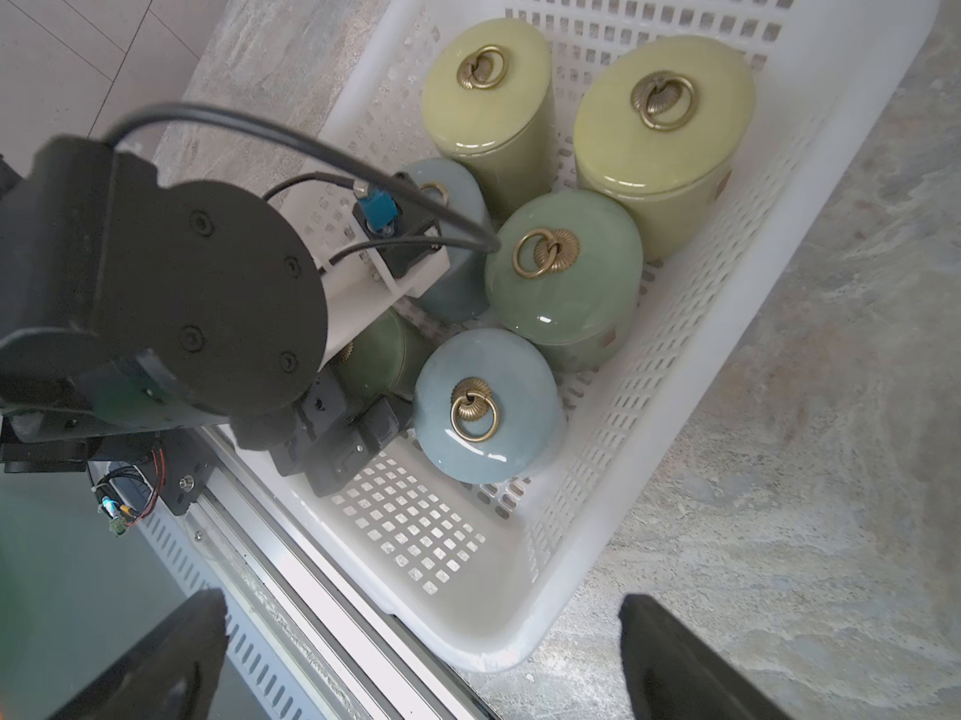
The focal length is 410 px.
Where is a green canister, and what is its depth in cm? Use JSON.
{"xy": [667, 108], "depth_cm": 19.7}
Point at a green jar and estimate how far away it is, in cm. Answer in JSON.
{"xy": [566, 266], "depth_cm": 20.9}
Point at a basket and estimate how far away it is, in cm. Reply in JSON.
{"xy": [472, 561], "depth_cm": 26.0}
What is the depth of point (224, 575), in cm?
39.5
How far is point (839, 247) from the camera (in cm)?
24.5
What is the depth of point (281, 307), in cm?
13.2
